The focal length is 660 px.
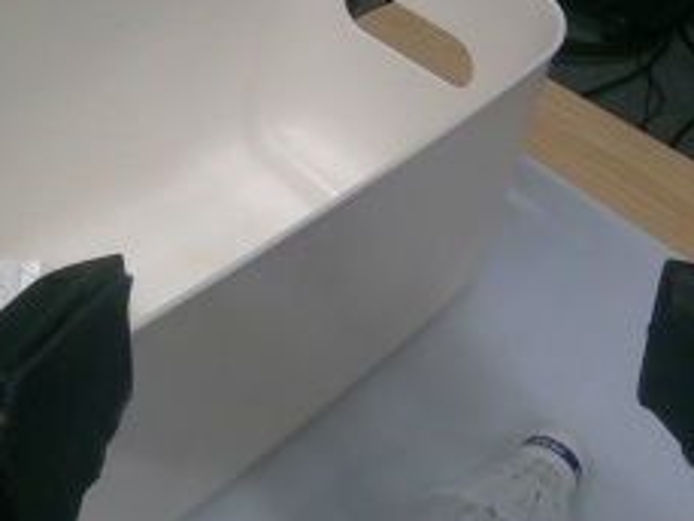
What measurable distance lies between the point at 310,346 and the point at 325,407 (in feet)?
0.257

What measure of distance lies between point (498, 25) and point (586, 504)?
0.649 ft

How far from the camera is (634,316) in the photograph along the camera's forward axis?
13.10 inches

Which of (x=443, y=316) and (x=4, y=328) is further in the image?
(x=443, y=316)

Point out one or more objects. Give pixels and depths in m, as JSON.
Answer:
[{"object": "bin", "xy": [134, 155], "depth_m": 0.348}]

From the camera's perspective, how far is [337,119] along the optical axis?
36.6 cm

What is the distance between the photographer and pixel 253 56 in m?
0.363

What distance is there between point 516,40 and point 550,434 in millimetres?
157

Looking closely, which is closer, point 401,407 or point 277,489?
point 277,489

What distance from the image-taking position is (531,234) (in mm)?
364

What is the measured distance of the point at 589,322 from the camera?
0.330 m

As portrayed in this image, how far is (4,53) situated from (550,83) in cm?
36.2

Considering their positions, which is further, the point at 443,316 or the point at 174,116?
the point at 174,116

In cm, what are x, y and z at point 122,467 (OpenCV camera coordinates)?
(-6.7, 6.2, 19.4)

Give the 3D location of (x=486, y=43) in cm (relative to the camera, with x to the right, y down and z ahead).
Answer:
(5.7, -8.9, 27.4)

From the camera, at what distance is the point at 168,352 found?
0.166 m

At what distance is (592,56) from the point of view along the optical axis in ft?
5.106

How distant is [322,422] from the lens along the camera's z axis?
11.54 inches
